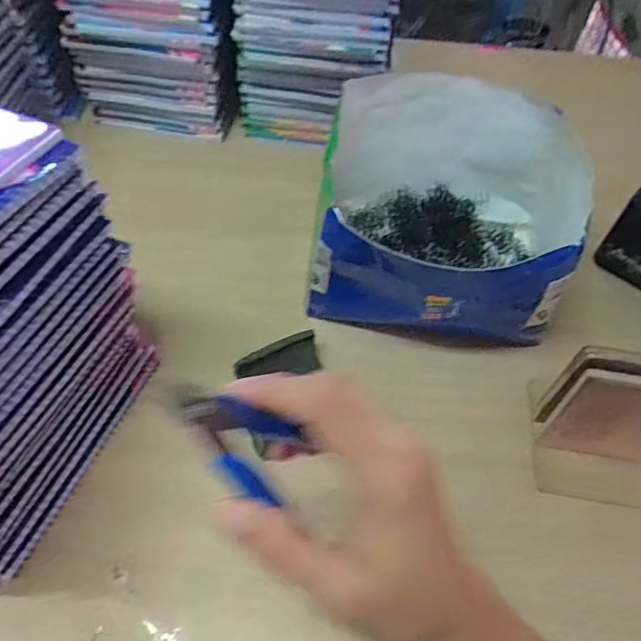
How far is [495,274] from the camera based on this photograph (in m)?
0.397

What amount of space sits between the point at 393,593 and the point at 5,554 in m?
0.292

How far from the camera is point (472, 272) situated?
0.391 meters

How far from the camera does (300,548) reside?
207mm

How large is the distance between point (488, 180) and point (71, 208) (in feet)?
1.372

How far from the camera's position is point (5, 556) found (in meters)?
0.372

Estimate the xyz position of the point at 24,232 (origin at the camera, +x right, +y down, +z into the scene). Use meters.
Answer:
(-0.157, -0.046, 0.296)

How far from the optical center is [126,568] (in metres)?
0.384

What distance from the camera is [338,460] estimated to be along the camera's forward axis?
0.702ft

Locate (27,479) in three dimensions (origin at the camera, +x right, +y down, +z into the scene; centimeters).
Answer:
(-19.5, 10.6, 37.4)

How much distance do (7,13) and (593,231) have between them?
0.623 metres

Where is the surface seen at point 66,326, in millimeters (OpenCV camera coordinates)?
(-158, 4, 348)

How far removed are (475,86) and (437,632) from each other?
0.461m

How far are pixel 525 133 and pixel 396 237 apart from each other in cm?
15.6

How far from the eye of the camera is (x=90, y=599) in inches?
14.84

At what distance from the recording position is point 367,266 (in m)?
0.437

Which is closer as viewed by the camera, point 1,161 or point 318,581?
point 318,581

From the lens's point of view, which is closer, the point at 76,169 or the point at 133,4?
the point at 76,169

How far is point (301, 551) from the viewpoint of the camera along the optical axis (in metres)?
0.206

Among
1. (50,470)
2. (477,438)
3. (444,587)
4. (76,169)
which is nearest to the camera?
(444,587)

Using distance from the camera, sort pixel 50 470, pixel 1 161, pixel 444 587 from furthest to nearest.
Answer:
pixel 50 470 > pixel 1 161 > pixel 444 587

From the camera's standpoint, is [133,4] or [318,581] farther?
[133,4]

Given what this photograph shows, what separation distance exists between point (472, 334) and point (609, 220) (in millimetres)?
212
